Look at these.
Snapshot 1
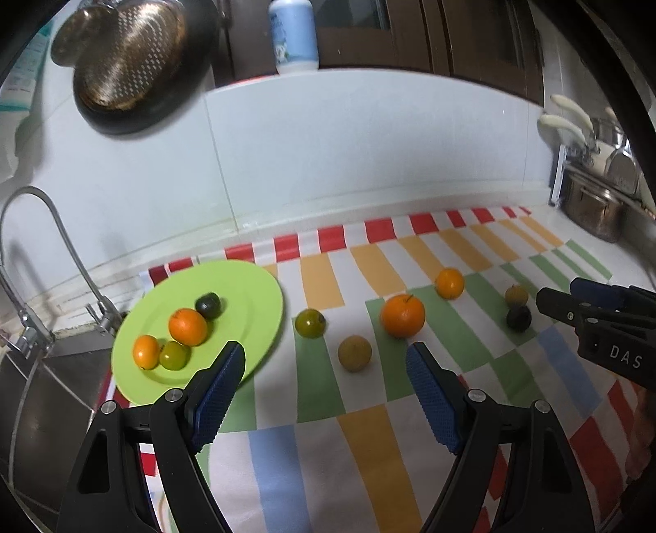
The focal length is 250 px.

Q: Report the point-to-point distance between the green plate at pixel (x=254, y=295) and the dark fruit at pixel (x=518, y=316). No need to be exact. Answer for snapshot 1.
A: 28 cm.
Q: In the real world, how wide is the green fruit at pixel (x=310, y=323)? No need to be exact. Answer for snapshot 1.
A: 3 cm.
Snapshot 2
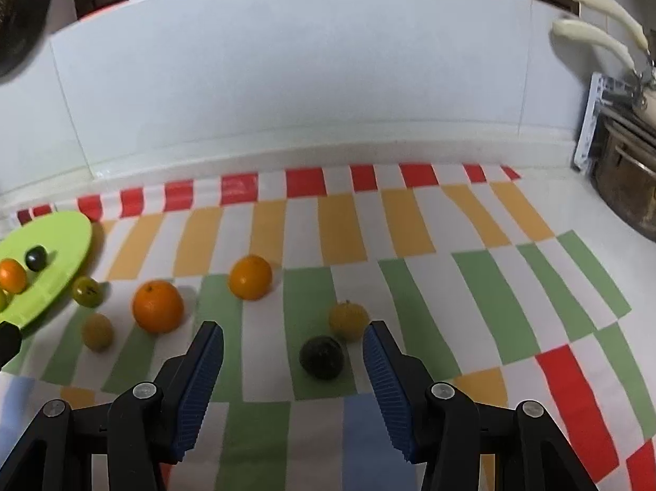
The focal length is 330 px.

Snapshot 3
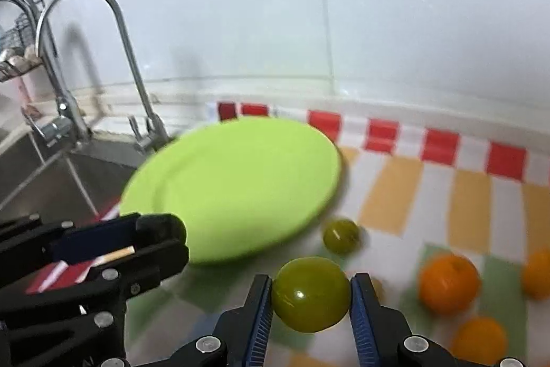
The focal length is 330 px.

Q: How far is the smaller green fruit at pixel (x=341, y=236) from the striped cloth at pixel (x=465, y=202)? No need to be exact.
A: 12 cm.
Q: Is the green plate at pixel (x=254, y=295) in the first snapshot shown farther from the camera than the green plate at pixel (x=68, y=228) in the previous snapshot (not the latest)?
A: No.
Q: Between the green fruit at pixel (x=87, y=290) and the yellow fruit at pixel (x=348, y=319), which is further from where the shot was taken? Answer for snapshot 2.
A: The green fruit.
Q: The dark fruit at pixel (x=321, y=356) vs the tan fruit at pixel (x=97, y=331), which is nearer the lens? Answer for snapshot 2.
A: The dark fruit.
